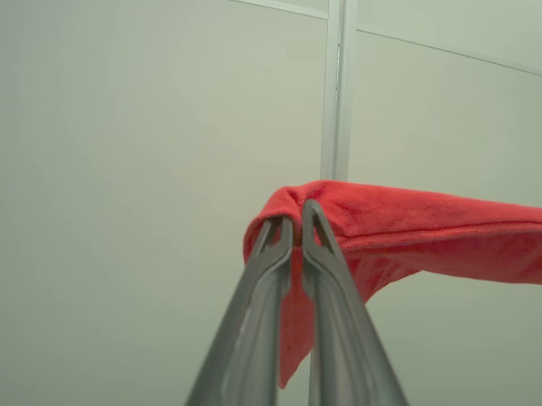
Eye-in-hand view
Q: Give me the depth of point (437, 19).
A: 17.7 in
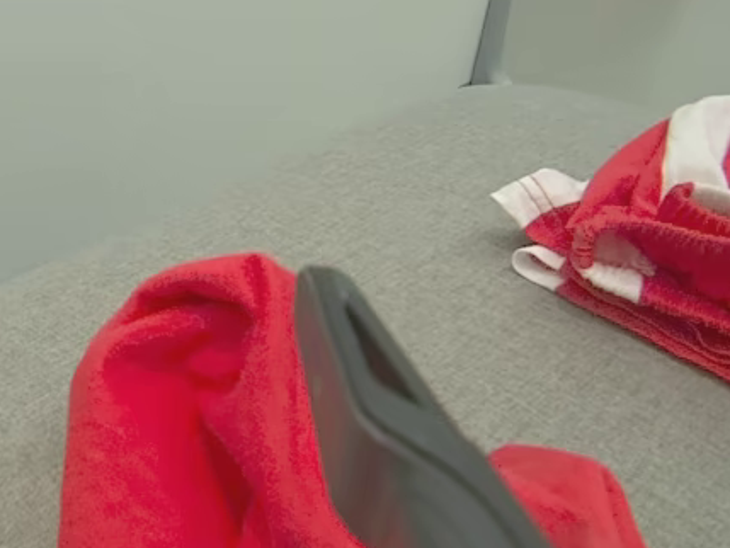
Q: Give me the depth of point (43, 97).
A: 24.1 in
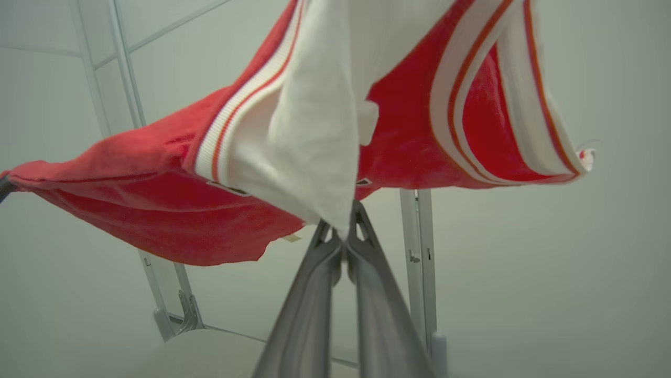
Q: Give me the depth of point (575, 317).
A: 18.2 in
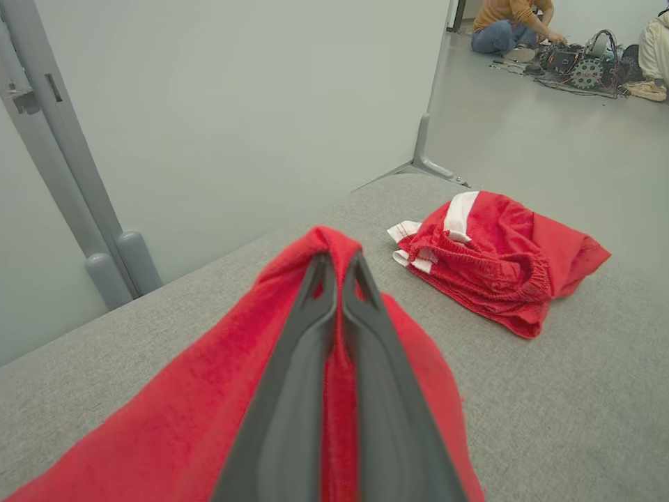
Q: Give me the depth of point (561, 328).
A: 11.9 in
